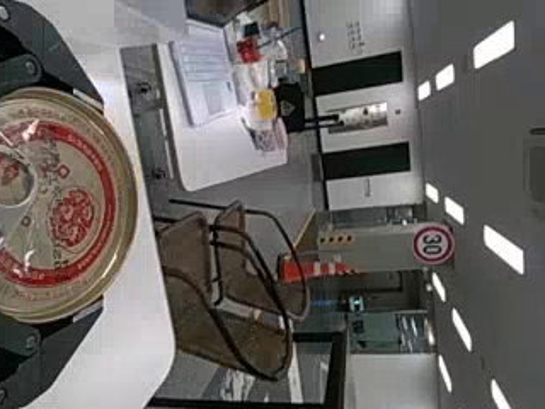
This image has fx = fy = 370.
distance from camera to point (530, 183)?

3.57 m

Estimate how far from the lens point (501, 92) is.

4.00 m

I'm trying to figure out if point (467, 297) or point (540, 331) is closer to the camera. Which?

point (540, 331)

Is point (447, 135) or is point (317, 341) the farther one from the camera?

point (447, 135)

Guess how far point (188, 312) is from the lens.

1.28 m

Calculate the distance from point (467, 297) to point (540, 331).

2.21 m

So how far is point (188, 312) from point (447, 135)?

6.01 m

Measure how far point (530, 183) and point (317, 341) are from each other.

3.20 m

